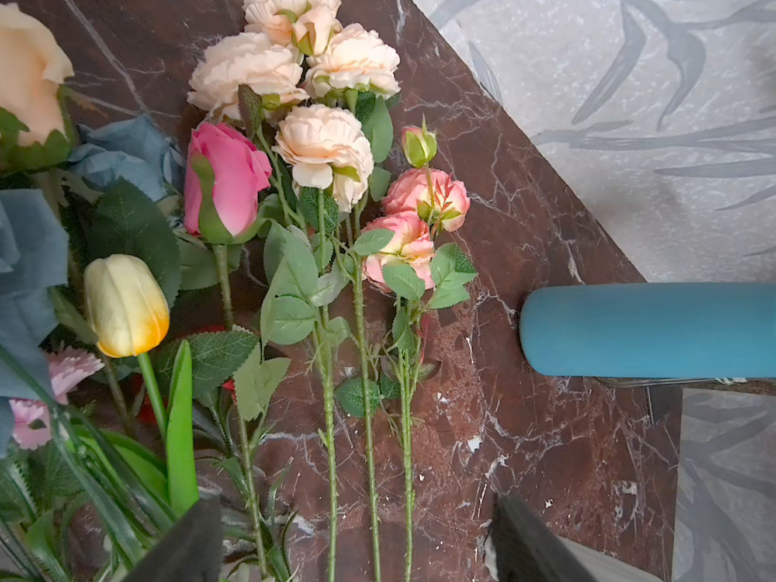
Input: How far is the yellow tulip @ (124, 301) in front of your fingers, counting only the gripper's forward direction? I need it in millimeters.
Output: 91 mm along the approach axis.
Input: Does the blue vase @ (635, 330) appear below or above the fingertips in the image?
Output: The blue vase @ (635, 330) appears above the fingertips in the image.
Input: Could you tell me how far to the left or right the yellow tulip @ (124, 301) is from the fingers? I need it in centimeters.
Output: 10.3 cm to the left.
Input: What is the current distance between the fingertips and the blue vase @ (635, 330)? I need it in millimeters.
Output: The gap is 377 mm.
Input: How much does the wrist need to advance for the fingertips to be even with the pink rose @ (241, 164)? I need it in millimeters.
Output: Approx. 149 mm.
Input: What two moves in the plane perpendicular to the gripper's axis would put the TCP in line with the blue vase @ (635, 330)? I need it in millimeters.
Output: You'd move 260 mm to the right and 105 mm down.
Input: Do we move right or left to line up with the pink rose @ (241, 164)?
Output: Should be left.
